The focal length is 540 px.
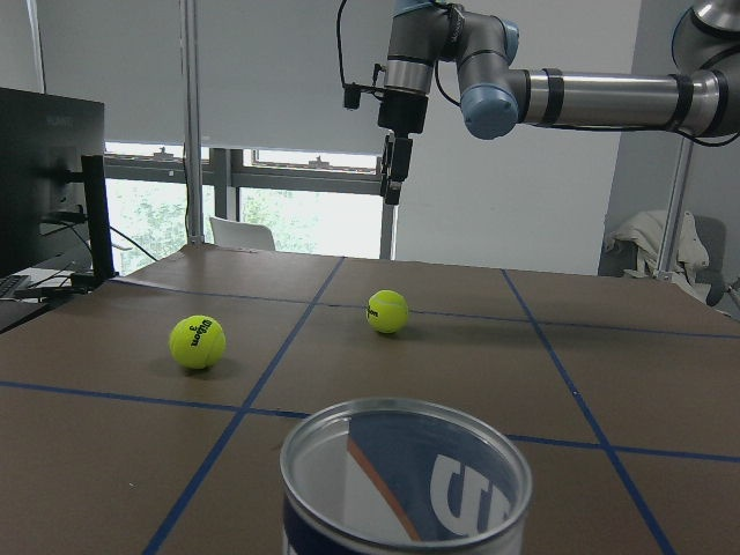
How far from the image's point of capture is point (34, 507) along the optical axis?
43.2cm

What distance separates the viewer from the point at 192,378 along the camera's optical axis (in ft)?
2.19

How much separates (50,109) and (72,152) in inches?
4.47

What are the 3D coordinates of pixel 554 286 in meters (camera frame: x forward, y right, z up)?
(1.205, 0.413, -0.014)

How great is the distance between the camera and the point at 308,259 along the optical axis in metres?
1.30

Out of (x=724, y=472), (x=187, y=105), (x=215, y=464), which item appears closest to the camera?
(x=215, y=464)

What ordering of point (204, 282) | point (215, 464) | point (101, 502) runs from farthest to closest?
point (204, 282)
point (215, 464)
point (101, 502)

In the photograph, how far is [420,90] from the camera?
0.77 m

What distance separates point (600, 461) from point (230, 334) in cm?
53.0

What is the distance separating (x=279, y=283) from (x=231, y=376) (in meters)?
0.42

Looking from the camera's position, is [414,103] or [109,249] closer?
[414,103]

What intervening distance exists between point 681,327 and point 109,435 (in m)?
0.94

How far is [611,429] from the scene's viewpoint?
0.61 m

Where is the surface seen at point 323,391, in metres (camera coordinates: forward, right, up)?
(0.656, -0.058, -0.136)

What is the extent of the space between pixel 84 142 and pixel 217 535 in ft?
3.36

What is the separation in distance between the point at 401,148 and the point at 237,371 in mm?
382

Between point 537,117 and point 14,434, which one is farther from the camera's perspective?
point 537,117

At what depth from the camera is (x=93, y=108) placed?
3.898ft

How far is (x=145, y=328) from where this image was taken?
81.2cm

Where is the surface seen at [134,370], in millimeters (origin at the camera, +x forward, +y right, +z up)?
(679, -298, -115)

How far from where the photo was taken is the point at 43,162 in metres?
0.99

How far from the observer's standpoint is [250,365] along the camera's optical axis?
71.1 cm

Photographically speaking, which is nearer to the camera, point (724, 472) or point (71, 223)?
point (724, 472)
